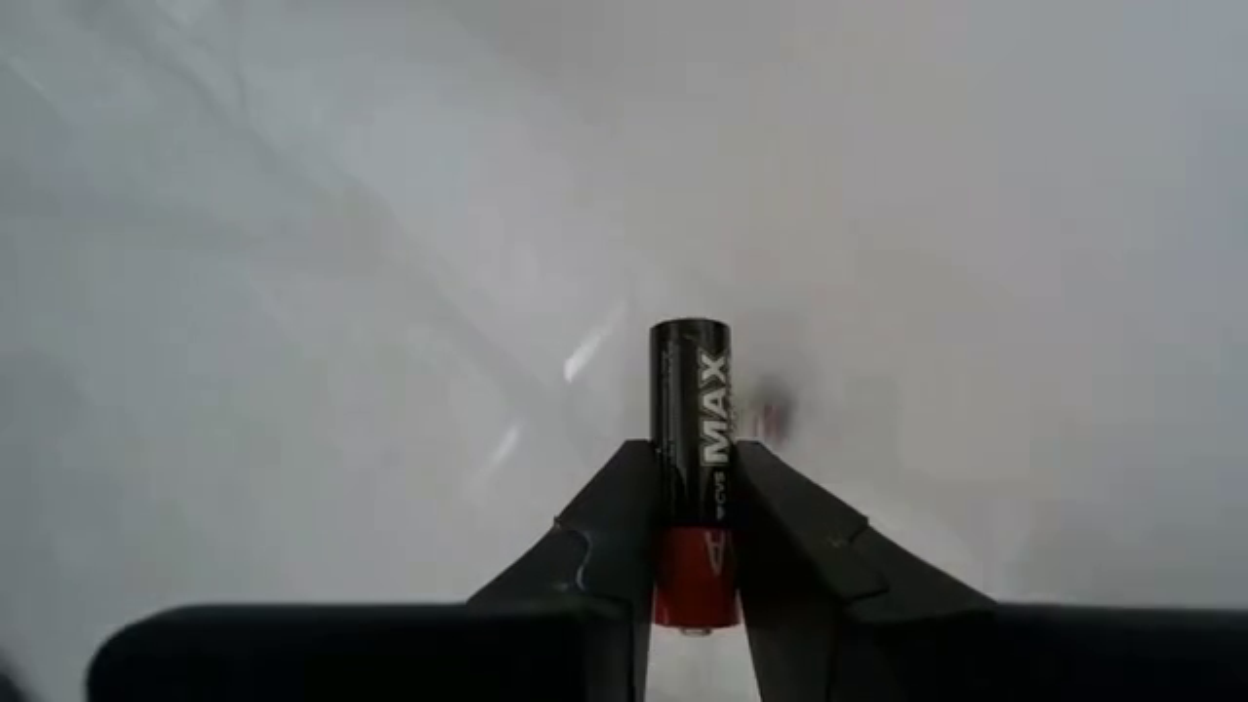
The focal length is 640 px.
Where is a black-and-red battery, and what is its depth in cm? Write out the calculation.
Location: (691, 342)
Edges: (690, 318), (697, 630)
Span in pixels = sqrt((697 - 690)^2 + (630 - 318)^2) = 312 px
Actual span ≈ 4.5 cm
Depth = focal length * actual span / span in pixels = 640 * 4.5 / 312 = 9.2 cm
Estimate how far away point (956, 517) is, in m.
0.221
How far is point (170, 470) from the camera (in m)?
0.292
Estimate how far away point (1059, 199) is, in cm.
21.0
